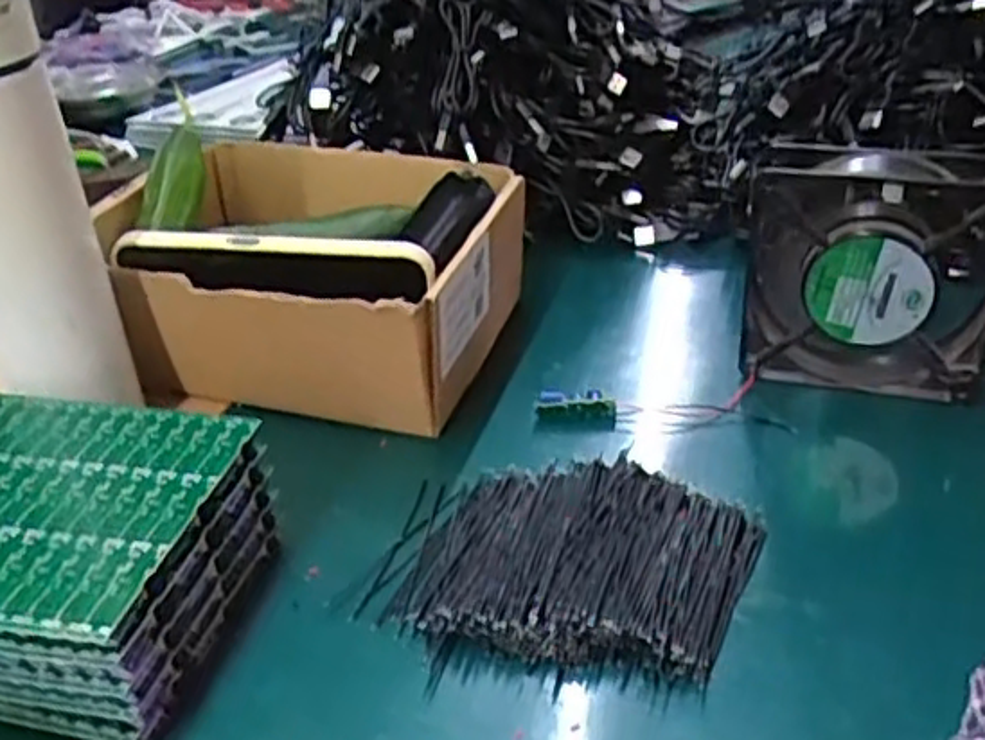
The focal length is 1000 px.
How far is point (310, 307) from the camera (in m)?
0.538
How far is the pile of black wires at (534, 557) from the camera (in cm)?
42.4
